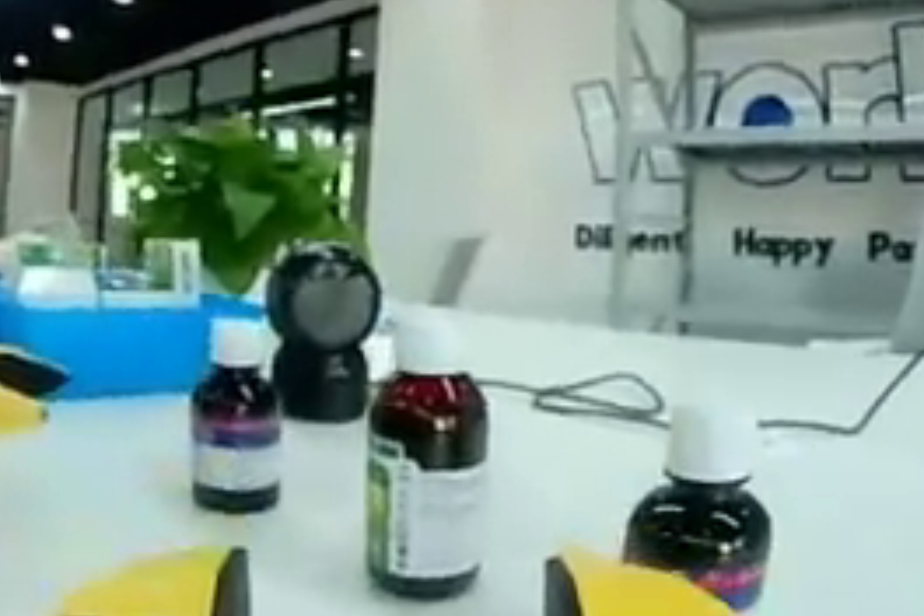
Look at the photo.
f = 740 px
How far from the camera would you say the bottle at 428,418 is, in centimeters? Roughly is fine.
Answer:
27
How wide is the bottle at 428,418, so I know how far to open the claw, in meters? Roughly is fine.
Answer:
0.04
